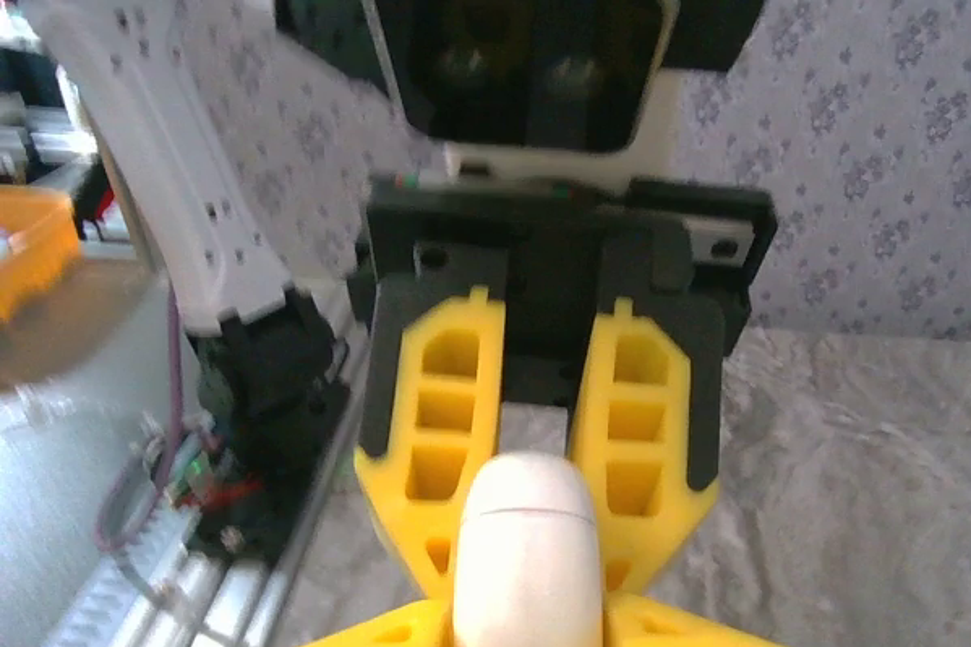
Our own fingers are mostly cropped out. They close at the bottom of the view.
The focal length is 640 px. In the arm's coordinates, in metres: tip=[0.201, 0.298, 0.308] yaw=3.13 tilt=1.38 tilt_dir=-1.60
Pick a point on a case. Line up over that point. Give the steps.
Case: at (522, 617)
Going straight down, the gripper lands at: (528, 629)
Gap right in the picture ~ -0.002 m
Gap up in the picture ~ -0.006 m
Picture right, in the arm's axes = (cos(yaw), sin(yaw)) = (cos(3.13), sin(3.13)) = (-1.000, 0.012)
Picture up, in the arm's axes = (-sin(yaw), cos(yaw)) = (-0.012, -1.000)
Move = gap right * picture right + gap up * picture up = -0.002 * (-1.000, 0.012) + (-0.006) * (-0.012, -1.000) = (0.002, 0.006) m
Target = tip + move = (0.201, 0.298) + (0.002, 0.006) = (0.203, 0.304) m
Length of the move = sqrt(0.002**2 + 0.006**2) = 0.006 m
Lined up to begin with (within 0.02 m)? 0.006 < 0.02, so yes
